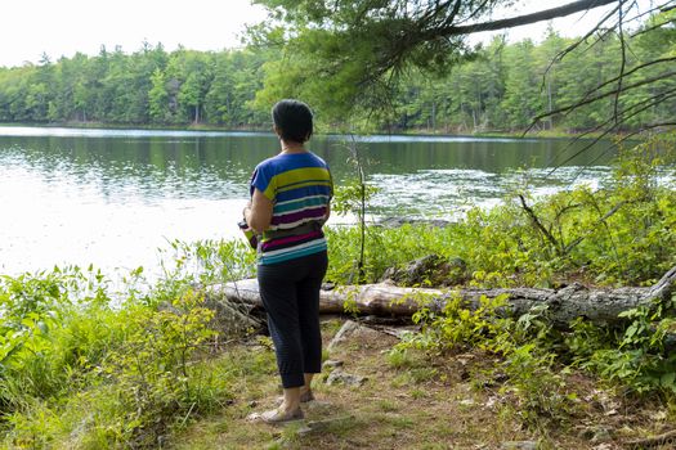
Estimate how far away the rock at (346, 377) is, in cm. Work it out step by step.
Opposite edges: (327, 376), (368, 379)
Real size ~ 26.3 cm
Apparent size = sqrt((368 - 327)**2 + (379 - 376)**2) = 41 px
Focal length ~ 600 px
Depth = focal length * real size / apparent size = 600 * 26.3 / 41 = 384.9 cm
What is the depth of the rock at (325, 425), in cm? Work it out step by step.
Opposite edges: (297, 430), (353, 422)
Real size ~ 29.8 cm
Apparent size = sqrt((353 - 297)**2 + (430 - 422)**2) = 57 px
Depth = focal length * real size / apparent size = 600 * 29.8 / 57 = 313.7 cm
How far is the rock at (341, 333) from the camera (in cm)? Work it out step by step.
Opposite edges: (355, 321), (328, 349)
Real size ~ 31.1 cm
Apparent size = sqrt((355 - 328)**2 + (349 - 321)**2) = 39 px
Depth = focal length * real size / apparent size = 600 * 31.1 / 39 = 478.5 cm
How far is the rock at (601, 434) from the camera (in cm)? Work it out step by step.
Opposite edges: (591, 437), (610, 437)
Real size ~ 9.1 cm
Apparent size = 610 - 591 = 19 px
Depth = focal length * real size / apparent size = 600 * 9.1 / 19 = 287.4 cm
